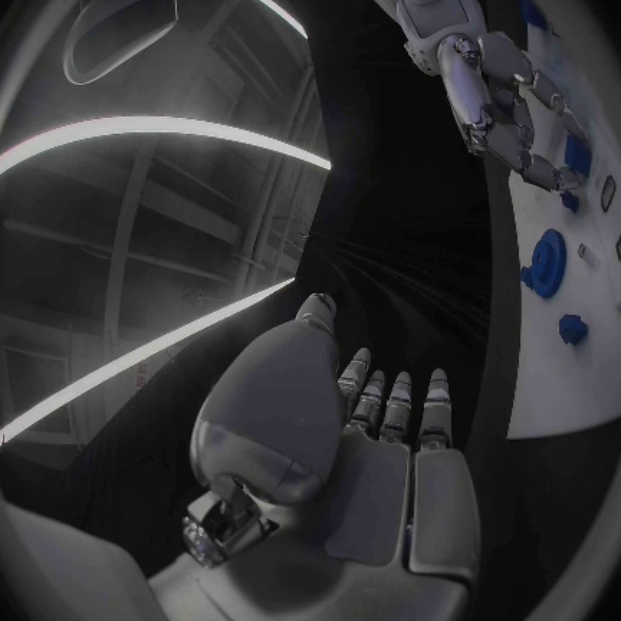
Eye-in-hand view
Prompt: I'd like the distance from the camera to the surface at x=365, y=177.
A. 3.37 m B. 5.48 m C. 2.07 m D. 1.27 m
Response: D. 1.27 m

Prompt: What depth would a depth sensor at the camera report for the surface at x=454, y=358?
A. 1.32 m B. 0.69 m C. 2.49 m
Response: B. 0.69 m

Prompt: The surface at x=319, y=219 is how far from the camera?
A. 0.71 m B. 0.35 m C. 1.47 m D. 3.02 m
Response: C. 1.47 m

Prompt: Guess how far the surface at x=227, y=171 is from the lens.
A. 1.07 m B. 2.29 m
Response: B. 2.29 m

